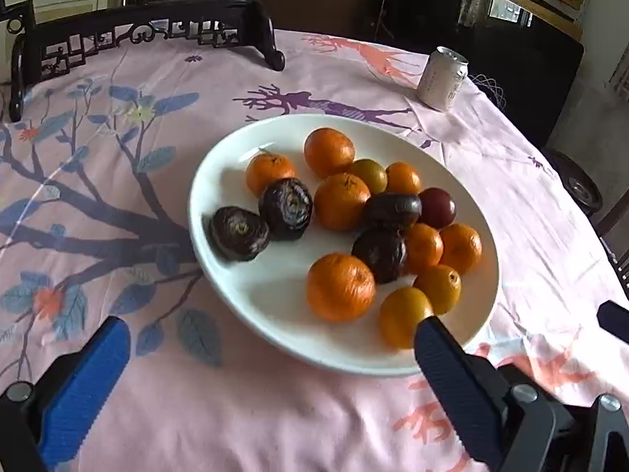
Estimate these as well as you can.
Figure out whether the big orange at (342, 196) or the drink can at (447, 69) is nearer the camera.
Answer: Should be the big orange.
